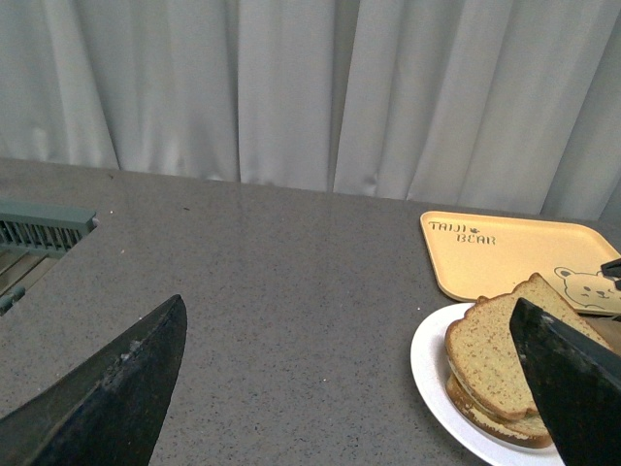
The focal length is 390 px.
fingertip approach offset of the plate @ (428, 354) (centimeters): 21.1
lateral gap from the gripper to the plate @ (428, 354) (centimeters): right 11.4
fingertip move to the slice @ (483, 361) (centimeters): right 15.4 / down 21.6 / forward 17.8
the plate @ (428, 354) vert. offset from the gripper's centerline, wrist cam (centimeters): down 24.2
